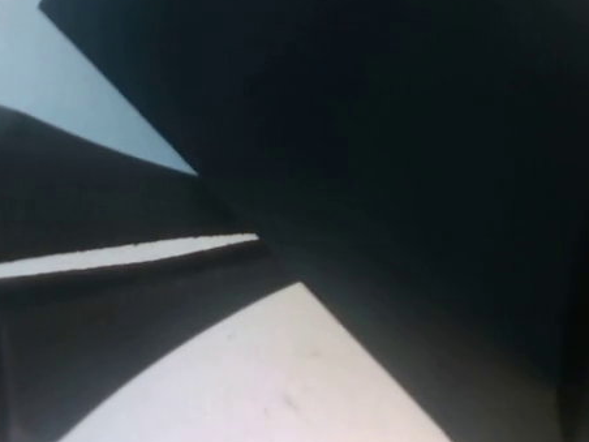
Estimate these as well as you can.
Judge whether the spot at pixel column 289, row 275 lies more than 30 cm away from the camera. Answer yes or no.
No
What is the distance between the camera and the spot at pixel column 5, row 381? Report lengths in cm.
11.7 cm
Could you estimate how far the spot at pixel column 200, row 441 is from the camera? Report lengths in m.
0.219 m
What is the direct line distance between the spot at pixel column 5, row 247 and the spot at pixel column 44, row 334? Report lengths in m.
0.015 m
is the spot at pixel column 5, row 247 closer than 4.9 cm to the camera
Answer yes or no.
No
